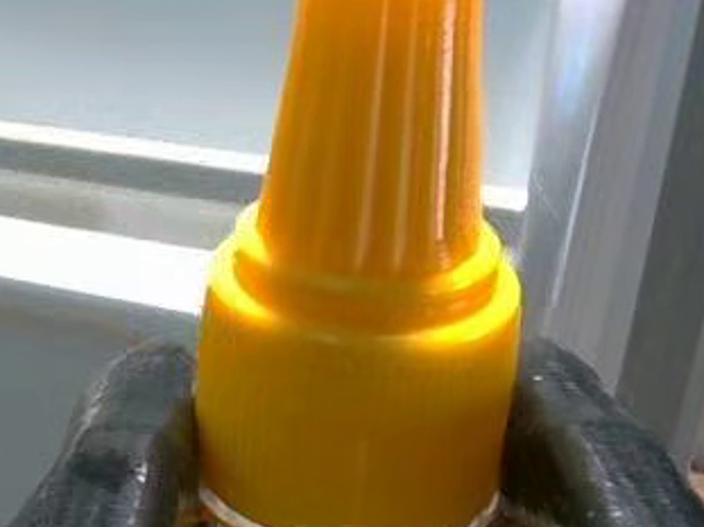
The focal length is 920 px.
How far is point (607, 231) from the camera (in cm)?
22.8
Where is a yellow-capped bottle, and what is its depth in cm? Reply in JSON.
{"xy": [358, 322], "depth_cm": 6.9}
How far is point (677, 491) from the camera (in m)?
0.068
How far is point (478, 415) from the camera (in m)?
0.075
